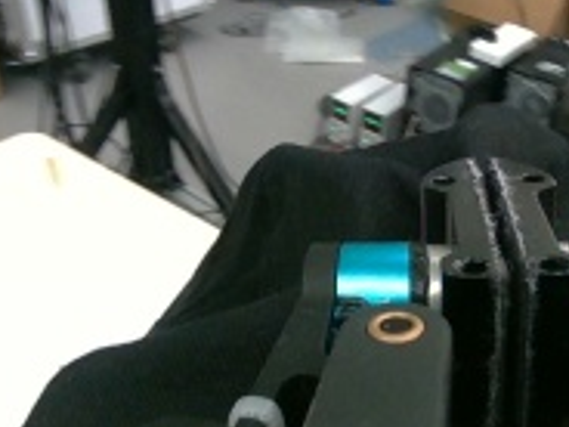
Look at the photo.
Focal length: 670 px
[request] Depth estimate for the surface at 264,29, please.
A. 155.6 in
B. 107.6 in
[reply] B
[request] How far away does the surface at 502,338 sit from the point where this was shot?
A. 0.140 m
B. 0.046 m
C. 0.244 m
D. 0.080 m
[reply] D
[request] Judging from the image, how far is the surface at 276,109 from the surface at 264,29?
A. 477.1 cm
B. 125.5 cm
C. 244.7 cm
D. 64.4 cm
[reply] D
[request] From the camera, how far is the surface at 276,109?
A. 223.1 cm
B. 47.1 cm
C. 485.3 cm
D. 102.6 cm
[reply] A
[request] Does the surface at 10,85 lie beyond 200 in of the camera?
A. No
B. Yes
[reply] A
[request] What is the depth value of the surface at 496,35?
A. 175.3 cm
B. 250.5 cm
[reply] A
